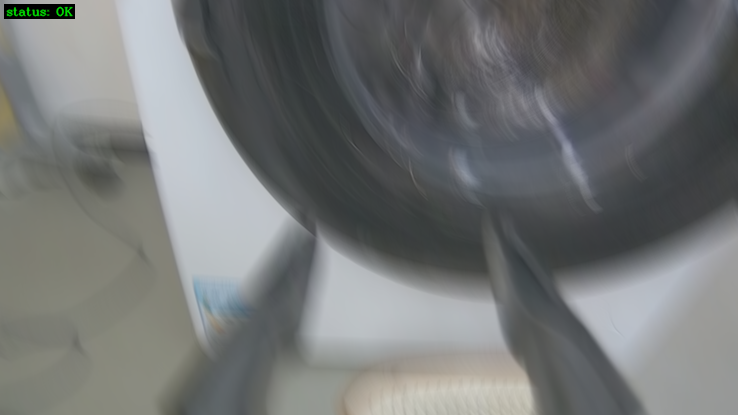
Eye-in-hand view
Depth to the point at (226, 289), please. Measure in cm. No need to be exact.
51
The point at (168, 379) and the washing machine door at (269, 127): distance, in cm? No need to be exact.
42
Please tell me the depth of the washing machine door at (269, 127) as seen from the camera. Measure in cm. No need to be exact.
35
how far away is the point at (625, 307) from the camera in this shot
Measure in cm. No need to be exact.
51
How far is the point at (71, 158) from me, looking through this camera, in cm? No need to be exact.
99
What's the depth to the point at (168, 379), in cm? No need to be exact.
58
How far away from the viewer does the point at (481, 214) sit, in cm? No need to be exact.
40
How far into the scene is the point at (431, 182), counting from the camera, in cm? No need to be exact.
40
